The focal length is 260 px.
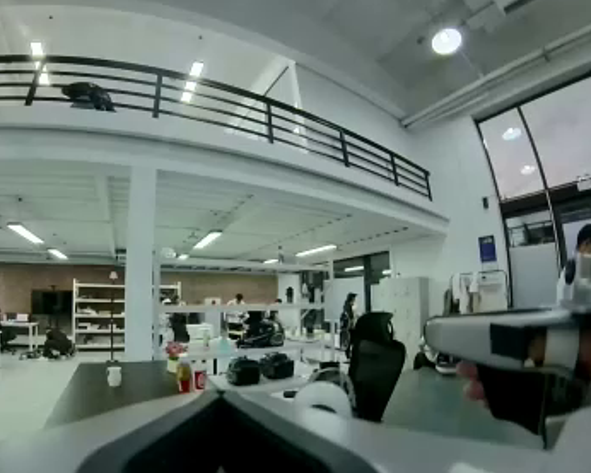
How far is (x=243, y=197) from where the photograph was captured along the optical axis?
10.780 feet

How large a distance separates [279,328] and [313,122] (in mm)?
2724

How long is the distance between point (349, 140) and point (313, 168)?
4.783 feet

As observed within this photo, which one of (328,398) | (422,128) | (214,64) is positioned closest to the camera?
(328,398)

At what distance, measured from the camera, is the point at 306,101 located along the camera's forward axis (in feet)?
12.259

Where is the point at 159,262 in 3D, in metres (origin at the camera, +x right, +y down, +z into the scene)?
(-1.049, 0.187, 1.812)

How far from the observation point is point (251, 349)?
2.205 meters

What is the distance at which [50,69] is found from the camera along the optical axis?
1596 millimetres

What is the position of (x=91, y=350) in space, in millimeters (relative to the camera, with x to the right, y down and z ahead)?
(-4502, 2574, 4232)

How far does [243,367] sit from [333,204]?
2060 mm

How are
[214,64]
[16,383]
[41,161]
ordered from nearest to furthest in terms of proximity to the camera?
[41,161]
[16,383]
[214,64]

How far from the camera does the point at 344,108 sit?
4.260 meters

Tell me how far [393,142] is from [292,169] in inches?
124.94

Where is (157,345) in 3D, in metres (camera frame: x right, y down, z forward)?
(-1.018, 0.836, 1.650)

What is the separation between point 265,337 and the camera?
2.305 meters

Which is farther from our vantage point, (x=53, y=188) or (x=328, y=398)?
(x=53, y=188)

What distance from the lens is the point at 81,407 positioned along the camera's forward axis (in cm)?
64.7

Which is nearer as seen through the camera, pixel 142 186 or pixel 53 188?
pixel 142 186

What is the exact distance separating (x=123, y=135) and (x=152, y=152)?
286 mm

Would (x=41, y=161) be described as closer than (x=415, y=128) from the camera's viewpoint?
Yes

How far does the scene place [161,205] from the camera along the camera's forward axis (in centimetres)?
314.3

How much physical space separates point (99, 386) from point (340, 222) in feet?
14.351

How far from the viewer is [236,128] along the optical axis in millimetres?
2643
